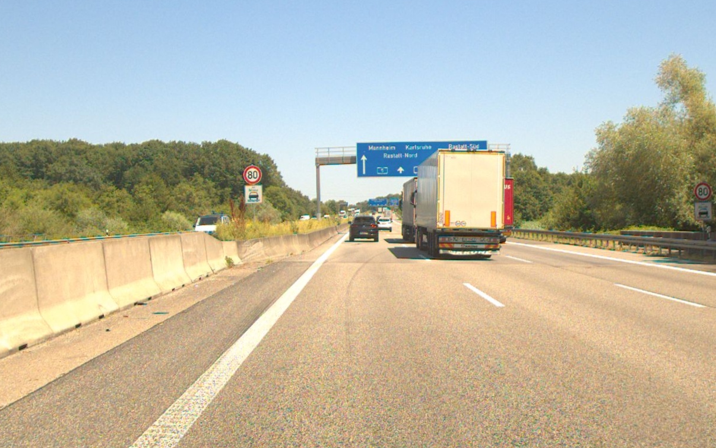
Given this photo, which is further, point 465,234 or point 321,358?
point 465,234

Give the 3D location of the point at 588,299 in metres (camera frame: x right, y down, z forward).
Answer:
(4.55, 1.41, 18.80)

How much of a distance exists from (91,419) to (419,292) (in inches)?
528

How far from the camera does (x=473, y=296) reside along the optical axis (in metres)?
19.3

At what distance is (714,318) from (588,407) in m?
8.05

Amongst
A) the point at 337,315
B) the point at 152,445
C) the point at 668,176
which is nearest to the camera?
the point at 152,445

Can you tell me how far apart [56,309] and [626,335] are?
308 inches

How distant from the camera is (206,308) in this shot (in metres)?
16.6

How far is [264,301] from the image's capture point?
18.0 meters

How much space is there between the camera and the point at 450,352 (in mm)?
11172

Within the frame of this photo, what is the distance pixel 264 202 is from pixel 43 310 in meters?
26.9

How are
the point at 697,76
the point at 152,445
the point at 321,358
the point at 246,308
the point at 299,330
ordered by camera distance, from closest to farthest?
1. the point at 152,445
2. the point at 321,358
3. the point at 299,330
4. the point at 246,308
5. the point at 697,76

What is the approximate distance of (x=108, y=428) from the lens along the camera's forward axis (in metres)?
7.14

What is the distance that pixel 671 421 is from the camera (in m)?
7.34

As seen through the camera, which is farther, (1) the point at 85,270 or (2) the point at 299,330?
(1) the point at 85,270

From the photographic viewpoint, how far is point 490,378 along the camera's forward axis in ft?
31.0

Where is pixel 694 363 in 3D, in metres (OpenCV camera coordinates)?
(3.67, 1.44, 10.38)

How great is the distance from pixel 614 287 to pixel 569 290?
1.54 m

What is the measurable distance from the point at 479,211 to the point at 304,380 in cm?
2647

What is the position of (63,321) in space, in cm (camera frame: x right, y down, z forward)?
(-405, 127, 1330)

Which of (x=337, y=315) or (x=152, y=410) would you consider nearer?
(x=152, y=410)

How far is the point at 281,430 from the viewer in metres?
7.04

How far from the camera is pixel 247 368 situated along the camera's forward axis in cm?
996
